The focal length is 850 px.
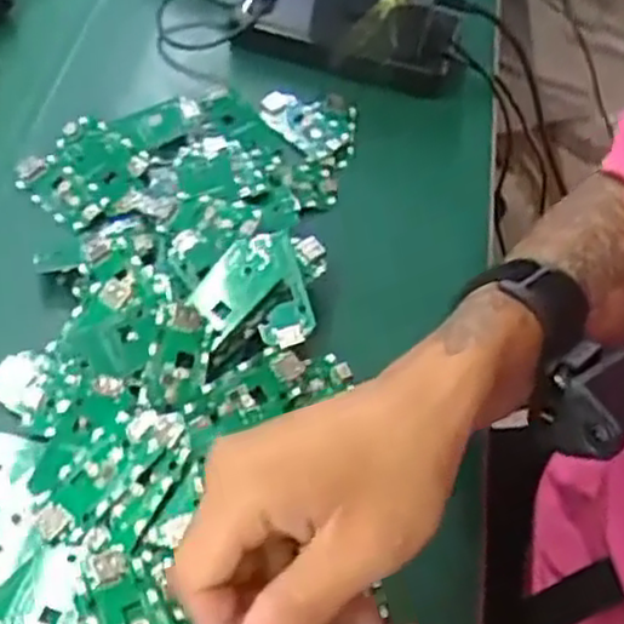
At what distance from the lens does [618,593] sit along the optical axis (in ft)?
1.54

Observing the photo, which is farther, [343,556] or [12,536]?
[12,536]

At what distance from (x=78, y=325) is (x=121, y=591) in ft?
0.45

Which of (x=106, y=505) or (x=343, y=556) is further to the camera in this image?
(x=106, y=505)

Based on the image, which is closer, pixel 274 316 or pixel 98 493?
pixel 98 493

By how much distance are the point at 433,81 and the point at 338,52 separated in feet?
0.23

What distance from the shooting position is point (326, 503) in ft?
0.94

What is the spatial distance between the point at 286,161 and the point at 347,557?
30.3cm

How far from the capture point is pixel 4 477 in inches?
15.56

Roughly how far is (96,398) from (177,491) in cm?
6.2

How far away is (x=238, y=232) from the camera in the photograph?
457 millimetres

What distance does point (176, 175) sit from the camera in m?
0.50

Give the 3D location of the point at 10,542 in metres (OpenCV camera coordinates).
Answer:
(-0.136, 0.104, 0.381)

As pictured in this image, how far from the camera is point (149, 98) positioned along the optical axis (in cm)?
61.1

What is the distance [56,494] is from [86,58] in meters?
0.34

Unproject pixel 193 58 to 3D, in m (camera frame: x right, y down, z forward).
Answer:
(-0.086, -0.183, 0.604)

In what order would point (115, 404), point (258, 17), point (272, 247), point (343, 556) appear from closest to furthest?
point (343, 556) → point (115, 404) → point (272, 247) → point (258, 17)

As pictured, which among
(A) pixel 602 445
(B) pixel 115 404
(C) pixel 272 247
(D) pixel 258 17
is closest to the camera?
(A) pixel 602 445

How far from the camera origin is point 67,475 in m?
0.39

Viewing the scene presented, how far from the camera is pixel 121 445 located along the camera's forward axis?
392mm

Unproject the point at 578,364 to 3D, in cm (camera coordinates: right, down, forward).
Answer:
(11.7, 2.3, 38.0)

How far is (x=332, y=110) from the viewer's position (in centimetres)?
56.1

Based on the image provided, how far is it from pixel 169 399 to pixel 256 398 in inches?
1.72
